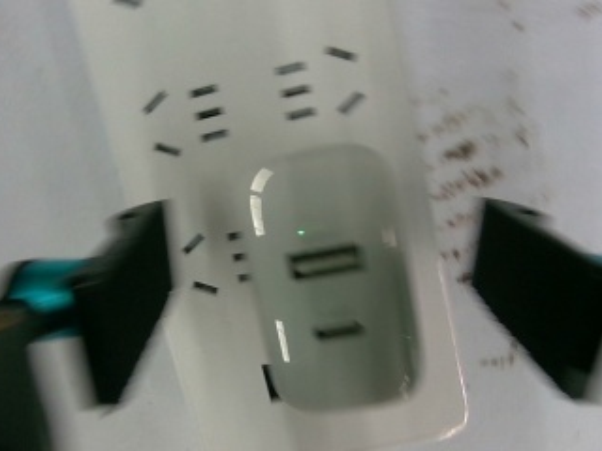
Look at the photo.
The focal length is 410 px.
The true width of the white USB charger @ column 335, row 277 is 1.7 inches.
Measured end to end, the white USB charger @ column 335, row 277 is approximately 3.1 inches.
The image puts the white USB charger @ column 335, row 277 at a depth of 4.7 inches.
